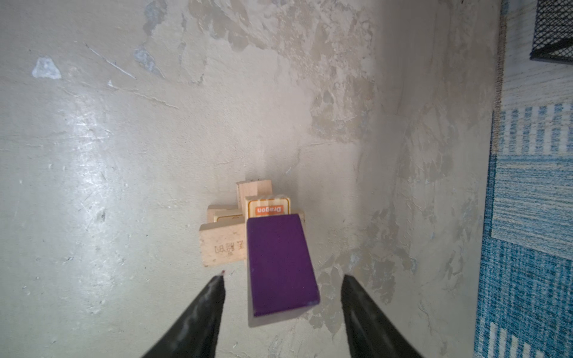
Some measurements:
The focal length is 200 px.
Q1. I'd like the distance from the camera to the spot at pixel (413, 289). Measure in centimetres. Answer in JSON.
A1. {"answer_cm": 29.1}

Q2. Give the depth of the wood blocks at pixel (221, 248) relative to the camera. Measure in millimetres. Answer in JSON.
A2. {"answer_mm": 136}

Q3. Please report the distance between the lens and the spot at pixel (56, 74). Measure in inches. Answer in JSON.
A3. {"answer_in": 6.3}

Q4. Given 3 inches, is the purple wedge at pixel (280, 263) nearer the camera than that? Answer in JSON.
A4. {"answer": false}

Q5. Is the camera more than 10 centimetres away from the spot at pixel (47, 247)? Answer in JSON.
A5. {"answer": true}

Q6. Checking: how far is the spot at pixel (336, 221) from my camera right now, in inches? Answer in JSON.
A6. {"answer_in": 9.6}

